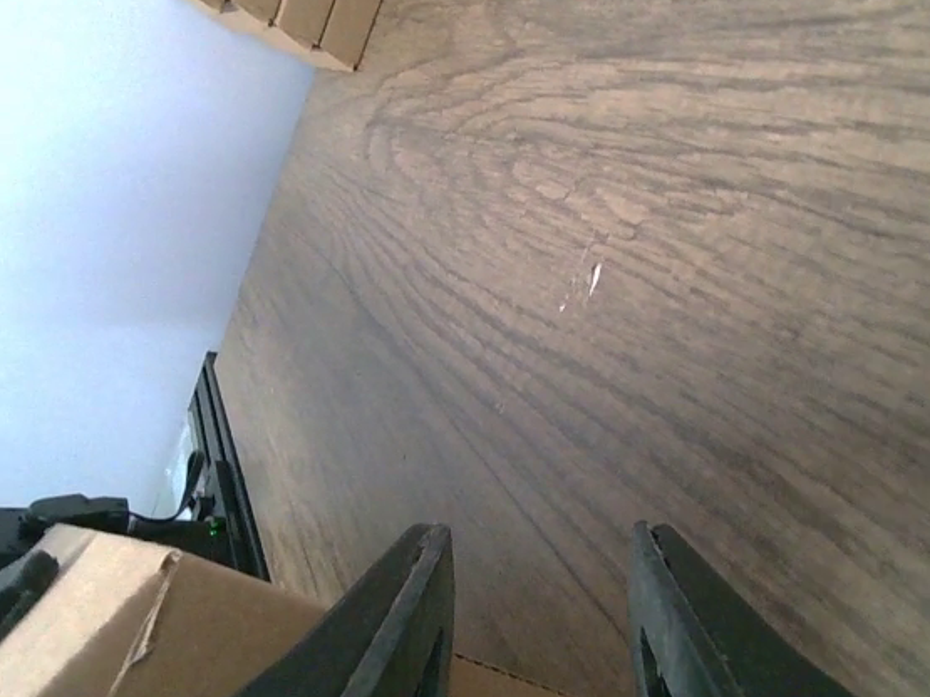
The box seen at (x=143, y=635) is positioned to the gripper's left.
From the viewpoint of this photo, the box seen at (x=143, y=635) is 8.9 cm away.
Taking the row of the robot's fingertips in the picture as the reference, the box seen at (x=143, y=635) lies below it.
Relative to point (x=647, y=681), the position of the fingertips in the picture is higher.
